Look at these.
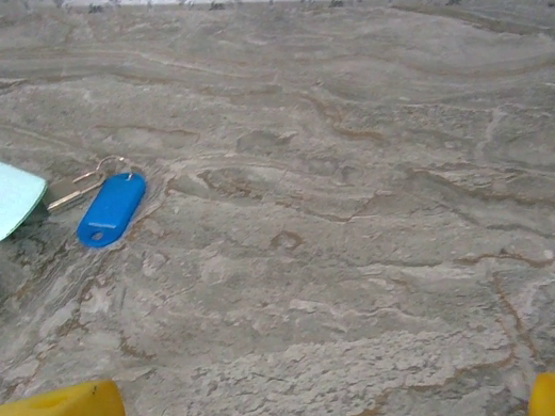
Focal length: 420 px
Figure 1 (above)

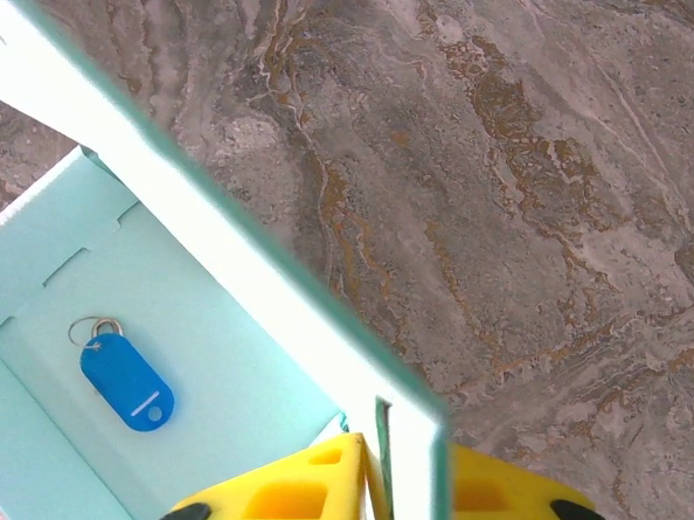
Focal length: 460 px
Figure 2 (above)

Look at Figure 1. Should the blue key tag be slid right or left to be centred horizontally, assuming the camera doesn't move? right
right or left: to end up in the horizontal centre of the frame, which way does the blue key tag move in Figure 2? right
